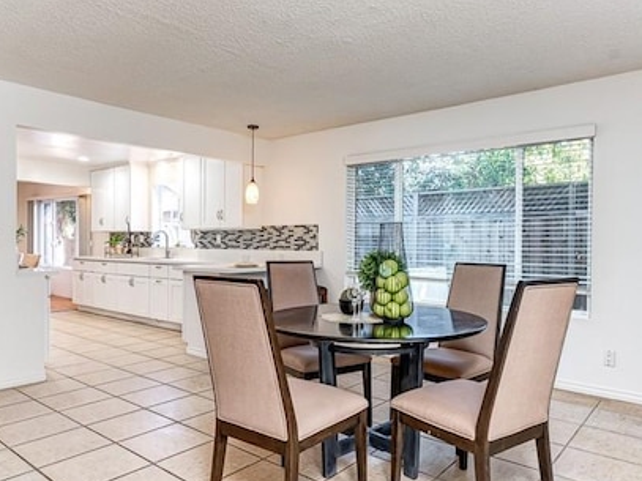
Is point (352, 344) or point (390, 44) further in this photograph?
point (390, 44)

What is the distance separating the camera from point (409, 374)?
8.21 feet

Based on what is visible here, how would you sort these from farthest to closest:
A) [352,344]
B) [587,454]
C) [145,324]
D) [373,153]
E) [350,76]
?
[145,324], [373,153], [350,76], [587,454], [352,344]

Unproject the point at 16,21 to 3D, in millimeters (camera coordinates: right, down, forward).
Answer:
(-1623, -1171, 2725)

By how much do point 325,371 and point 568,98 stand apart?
9.12 ft

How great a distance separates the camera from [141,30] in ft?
9.27

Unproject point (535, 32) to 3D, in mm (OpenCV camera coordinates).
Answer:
(1202, -1166, 2776)

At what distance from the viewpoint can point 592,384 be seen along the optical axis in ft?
11.8

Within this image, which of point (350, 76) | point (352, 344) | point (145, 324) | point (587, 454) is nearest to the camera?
point (352, 344)

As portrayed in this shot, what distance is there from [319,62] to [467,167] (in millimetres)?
1719

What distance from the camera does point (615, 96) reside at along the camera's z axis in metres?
3.48

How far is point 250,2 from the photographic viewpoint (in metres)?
2.47

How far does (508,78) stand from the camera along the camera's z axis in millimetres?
3550

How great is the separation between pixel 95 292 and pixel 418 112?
5313 millimetres

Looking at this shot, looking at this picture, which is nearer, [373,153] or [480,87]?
[480,87]

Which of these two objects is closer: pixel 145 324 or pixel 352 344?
pixel 352 344

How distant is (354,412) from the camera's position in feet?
6.90

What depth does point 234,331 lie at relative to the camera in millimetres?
1902

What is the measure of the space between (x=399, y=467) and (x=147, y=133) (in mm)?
3750

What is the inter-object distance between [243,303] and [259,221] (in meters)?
4.15

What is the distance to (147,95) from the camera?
160 inches

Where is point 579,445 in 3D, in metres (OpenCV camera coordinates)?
(1.43, 1.13, 2.72)

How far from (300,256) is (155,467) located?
3.17 m
